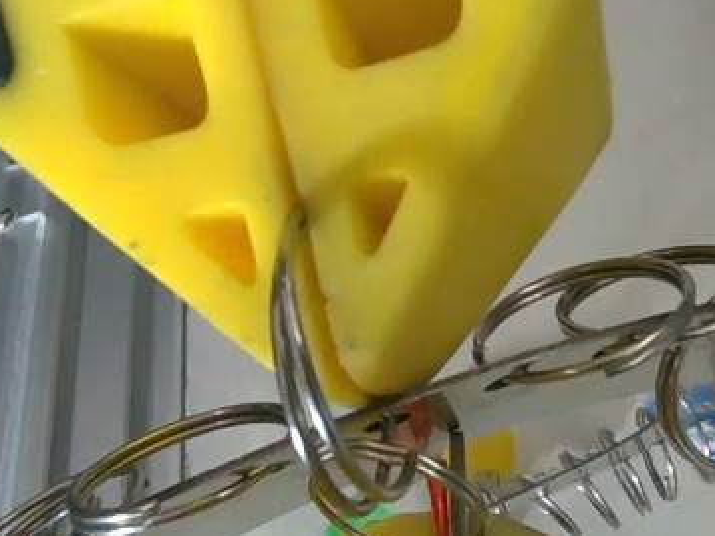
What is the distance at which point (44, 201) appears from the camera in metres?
0.35

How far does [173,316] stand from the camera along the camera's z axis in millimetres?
305

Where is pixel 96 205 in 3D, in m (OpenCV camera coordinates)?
(-0.020, -0.005, 0.064)

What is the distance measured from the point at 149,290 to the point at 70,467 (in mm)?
71

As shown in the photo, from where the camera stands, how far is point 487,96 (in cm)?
5.4

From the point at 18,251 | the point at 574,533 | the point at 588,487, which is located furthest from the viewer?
the point at 18,251

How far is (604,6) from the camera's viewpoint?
33.3cm

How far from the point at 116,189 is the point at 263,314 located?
15mm

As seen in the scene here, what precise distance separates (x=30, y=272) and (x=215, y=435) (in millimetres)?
112

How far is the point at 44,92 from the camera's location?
2.52 inches

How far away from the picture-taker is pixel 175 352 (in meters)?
0.30

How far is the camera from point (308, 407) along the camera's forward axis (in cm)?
6.5

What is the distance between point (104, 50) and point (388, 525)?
0.06 meters

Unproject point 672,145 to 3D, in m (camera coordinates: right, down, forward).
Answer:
(0.121, -0.047, 0.290)

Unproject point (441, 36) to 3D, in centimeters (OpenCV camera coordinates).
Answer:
(0.7, -1.9, 6.3)

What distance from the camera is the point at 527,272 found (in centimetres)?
28.0

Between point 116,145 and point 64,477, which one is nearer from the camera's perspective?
point 116,145

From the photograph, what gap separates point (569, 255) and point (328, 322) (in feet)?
0.76

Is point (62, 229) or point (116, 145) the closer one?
point (116, 145)

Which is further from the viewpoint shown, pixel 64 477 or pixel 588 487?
pixel 64 477

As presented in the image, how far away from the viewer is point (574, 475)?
236 millimetres

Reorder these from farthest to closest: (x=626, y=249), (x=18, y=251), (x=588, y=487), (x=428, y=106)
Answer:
(x=18, y=251)
(x=626, y=249)
(x=588, y=487)
(x=428, y=106)

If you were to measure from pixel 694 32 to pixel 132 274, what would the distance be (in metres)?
0.25
